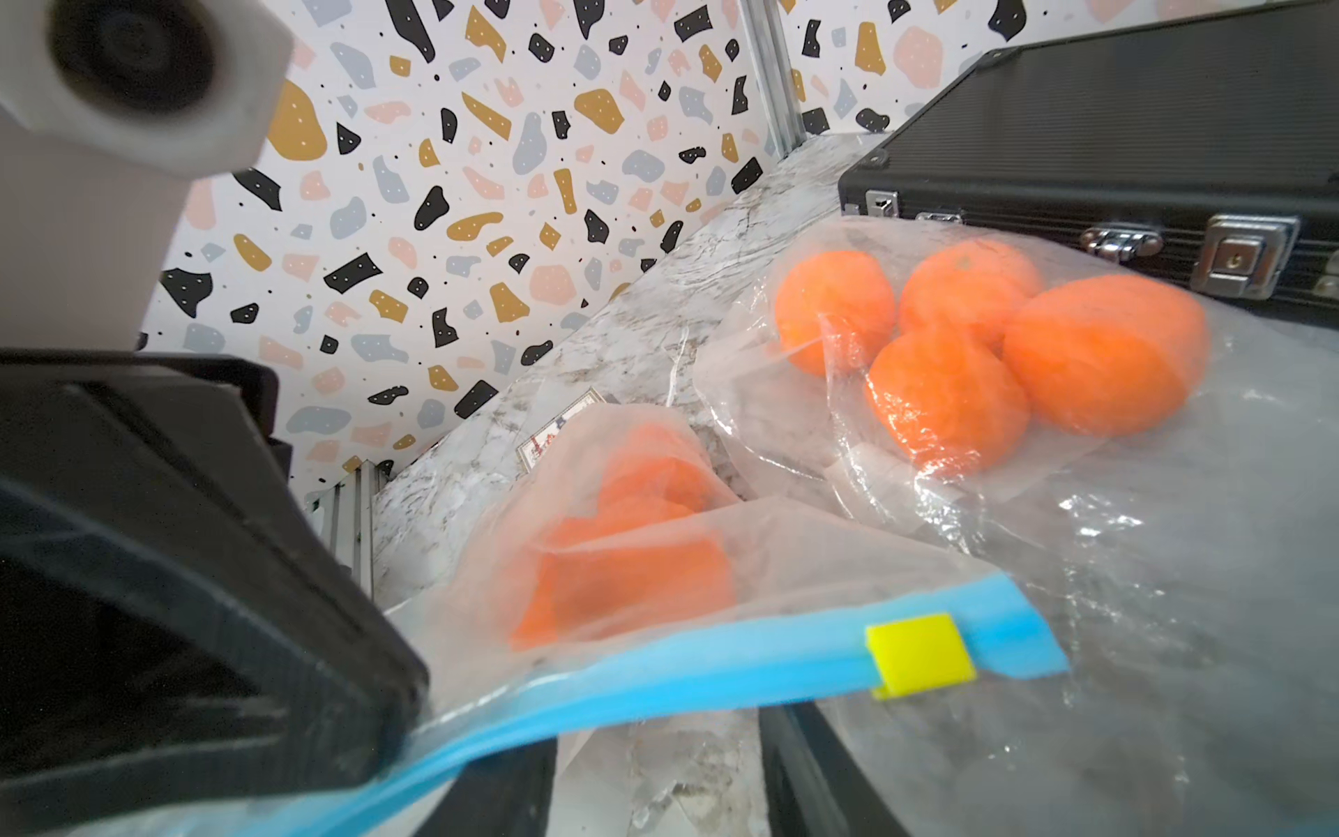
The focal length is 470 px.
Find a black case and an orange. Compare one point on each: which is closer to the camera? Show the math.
Black case: at (1151, 144), depth ≈ 25.9 cm
Orange: at (1109, 341), depth ≈ 19.5 cm
Comparison: 19.5 < 25.9
Closer: orange
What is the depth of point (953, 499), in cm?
23.5
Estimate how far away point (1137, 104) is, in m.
0.286
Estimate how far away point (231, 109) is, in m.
0.085
